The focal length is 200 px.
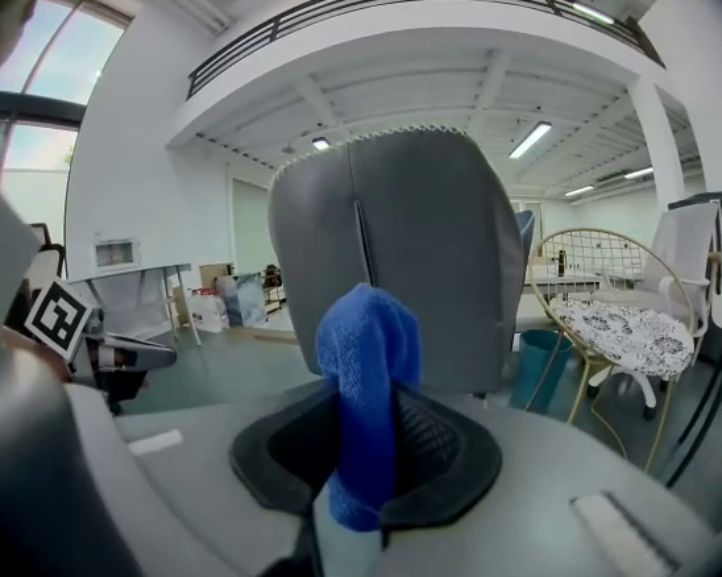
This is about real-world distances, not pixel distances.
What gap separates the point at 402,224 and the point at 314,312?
207 mm

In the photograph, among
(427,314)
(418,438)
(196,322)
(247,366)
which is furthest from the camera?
(196,322)

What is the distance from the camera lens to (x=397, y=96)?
5.966 feet

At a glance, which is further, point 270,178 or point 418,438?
point 270,178

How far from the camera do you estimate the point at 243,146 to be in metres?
2.64

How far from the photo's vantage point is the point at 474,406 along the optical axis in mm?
75

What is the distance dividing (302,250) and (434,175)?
0.21 m

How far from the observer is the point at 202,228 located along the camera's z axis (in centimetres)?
249.9

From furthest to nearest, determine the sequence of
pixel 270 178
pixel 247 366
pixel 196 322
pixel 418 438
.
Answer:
pixel 270 178, pixel 196 322, pixel 247 366, pixel 418 438

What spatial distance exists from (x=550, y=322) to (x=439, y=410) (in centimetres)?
172.5

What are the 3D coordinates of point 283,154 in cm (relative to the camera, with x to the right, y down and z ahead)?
(-145.4, -245.8, 315.4)

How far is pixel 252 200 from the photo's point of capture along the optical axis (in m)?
3.48

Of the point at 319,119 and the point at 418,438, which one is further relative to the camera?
the point at 319,119

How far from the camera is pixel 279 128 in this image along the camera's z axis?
2331 millimetres

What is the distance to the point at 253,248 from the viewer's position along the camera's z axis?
3.65 metres

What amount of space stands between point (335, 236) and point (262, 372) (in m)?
1.22

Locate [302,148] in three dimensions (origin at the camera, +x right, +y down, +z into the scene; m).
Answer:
(-1.047, -2.427, 2.971)

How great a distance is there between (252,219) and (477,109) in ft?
13.48

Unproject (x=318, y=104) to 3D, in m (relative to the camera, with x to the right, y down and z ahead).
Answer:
(-0.511, -2.063, 1.737)

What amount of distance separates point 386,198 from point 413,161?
5.2cm

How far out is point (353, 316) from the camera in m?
0.10

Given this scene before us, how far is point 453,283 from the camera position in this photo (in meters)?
0.24
